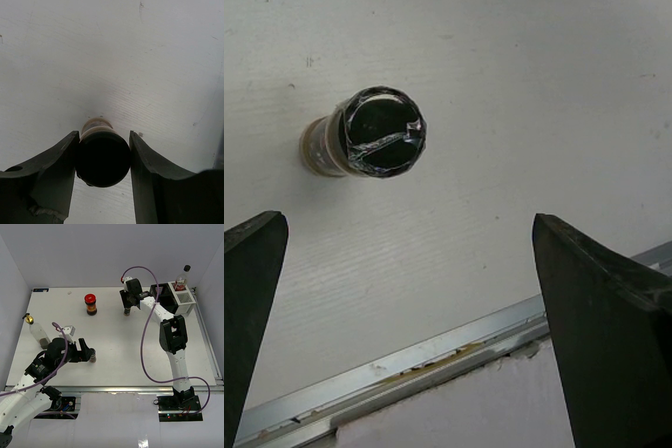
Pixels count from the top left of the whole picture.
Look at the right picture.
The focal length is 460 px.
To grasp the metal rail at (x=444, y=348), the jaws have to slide right.
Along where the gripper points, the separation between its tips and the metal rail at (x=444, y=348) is 3.0 cm.
